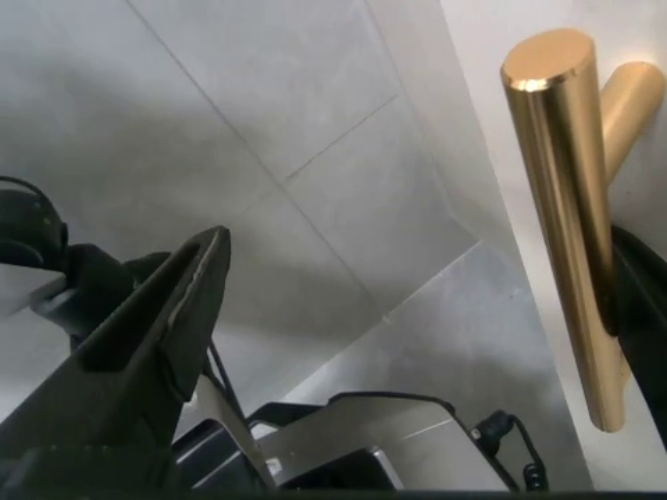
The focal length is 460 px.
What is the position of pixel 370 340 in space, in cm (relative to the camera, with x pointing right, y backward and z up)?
(7.4, -88.5, -17.8)

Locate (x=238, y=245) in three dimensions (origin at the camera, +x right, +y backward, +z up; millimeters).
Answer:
(-139, -688, 7)

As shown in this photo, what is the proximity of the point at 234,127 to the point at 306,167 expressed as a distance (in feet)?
0.373

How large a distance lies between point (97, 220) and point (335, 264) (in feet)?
1.143

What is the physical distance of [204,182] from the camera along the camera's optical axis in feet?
2.006

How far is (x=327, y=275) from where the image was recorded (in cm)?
77.2

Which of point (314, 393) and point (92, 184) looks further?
point (314, 393)

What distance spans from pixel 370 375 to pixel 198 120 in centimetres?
54.0

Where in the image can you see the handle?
(563,207)

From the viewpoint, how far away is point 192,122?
55.9 centimetres

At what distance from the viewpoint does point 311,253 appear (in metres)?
0.735

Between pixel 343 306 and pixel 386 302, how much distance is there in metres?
0.086

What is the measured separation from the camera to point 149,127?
0.551 meters

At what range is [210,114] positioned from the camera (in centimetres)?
55.9

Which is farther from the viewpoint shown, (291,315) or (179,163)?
(291,315)

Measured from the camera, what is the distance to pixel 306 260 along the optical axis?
29.18 inches

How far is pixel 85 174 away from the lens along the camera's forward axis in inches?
22.58
